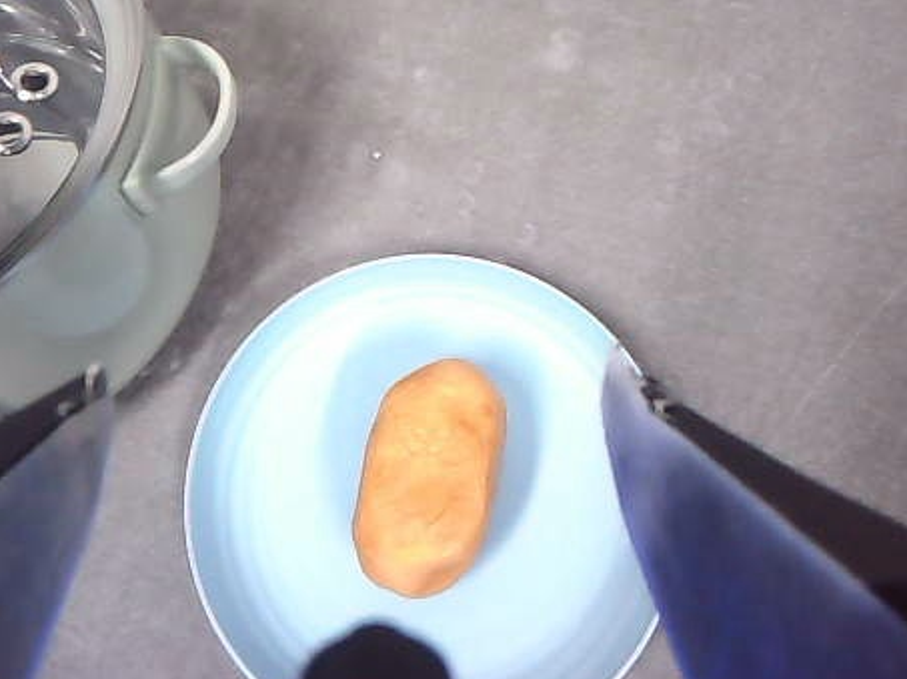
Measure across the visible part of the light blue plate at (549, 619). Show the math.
Real size: about 15.9 cm
Edges: (421, 255), (421, 637)
Size in pixels = 637 - 255 = 382 px
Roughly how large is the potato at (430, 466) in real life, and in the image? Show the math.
Real size: about 8.8 cm
Edges: (406, 593), (452, 359)
Size in pixels = sqrt((452 - 406)^2 + (593 - 359)^2) = 238 px
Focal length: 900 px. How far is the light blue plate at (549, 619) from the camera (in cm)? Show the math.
Depth = focal length * real size / size in pixels = 900 * 15.9 / 382 = 37.5 cm
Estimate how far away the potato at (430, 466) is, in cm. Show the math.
Depth = focal length * real size / size in pixels = 900 * 8.8 / 238 = 33.3 cm
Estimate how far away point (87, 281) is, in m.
0.347
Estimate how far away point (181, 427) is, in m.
0.417
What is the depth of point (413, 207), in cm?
45.4
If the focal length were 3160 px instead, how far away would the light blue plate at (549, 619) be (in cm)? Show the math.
Depth = focal length * real size / size in pixels = 3160 * 15.9 / 382 = 131.5 cm
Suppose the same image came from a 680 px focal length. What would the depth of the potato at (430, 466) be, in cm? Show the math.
Depth = focal length * real size / size in pixels = 680 * 8.8 / 238 = 25.1 cm
